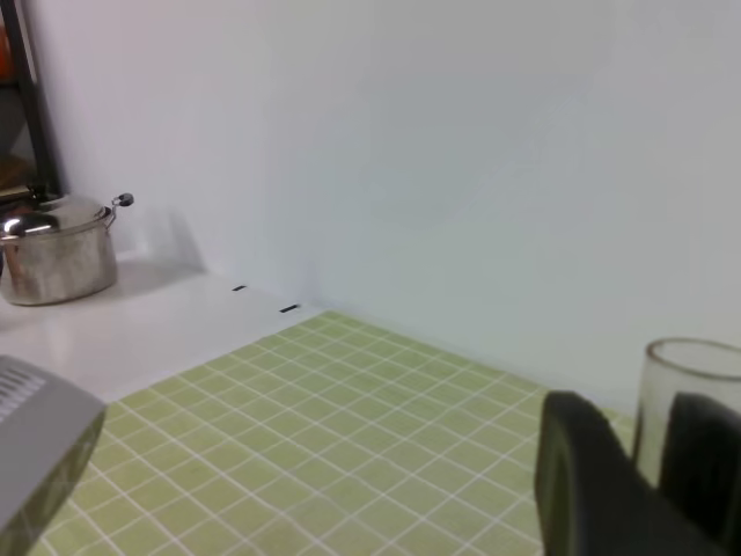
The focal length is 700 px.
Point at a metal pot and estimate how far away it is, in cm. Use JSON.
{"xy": [58, 249], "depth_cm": 117.3}
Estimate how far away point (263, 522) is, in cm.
61.2
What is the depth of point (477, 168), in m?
0.79
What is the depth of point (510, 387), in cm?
80.8
